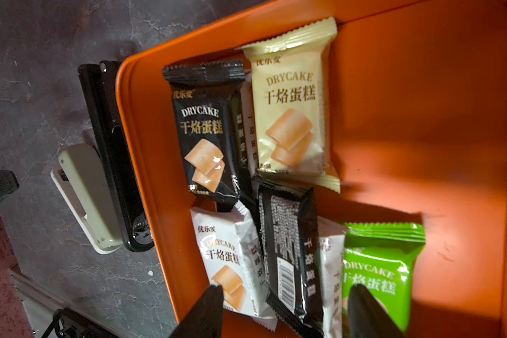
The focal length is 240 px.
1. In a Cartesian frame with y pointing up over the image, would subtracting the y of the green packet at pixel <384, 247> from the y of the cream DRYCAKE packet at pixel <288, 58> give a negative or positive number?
Positive.
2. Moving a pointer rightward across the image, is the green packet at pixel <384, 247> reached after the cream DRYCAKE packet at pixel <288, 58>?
Yes.
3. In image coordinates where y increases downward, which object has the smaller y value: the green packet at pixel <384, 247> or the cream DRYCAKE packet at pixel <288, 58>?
The cream DRYCAKE packet.
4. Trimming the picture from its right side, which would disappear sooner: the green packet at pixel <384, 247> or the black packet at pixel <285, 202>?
The green packet.
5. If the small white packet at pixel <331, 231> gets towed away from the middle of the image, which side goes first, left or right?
Right.
